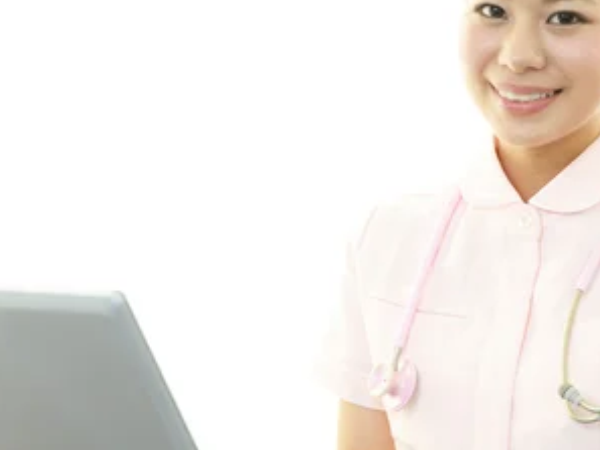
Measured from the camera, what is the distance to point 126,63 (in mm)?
2380

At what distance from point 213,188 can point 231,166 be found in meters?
0.05

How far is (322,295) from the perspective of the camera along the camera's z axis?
2.49 m

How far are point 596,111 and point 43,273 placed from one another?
1.21 meters

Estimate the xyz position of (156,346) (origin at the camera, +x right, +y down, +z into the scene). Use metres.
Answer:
(-0.26, 0.22, 2.41)

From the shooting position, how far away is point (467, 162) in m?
1.55

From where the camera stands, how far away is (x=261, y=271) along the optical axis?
2.48 meters

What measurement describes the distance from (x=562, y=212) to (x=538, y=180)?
0.21ft

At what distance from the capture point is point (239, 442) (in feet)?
8.14

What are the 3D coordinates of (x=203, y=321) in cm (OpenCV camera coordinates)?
(-18, 18, 245)

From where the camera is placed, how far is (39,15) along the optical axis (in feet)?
7.63

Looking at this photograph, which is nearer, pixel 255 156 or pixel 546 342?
pixel 546 342

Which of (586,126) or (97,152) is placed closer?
(586,126)

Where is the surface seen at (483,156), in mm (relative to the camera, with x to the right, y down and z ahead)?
(216, -81, 1526)

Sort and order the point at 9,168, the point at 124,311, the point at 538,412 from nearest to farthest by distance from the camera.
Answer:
1. the point at 124,311
2. the point at 538,412
3. the point at 9,168

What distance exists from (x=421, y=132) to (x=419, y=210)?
0.97 metres

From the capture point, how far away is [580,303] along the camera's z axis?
139 centimetres

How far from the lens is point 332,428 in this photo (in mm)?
2544

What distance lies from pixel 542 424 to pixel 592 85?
366 millimetres

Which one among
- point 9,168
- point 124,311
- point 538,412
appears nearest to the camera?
point 124,311

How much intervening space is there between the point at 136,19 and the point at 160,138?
0.22 meters

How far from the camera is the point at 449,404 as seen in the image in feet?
4.71
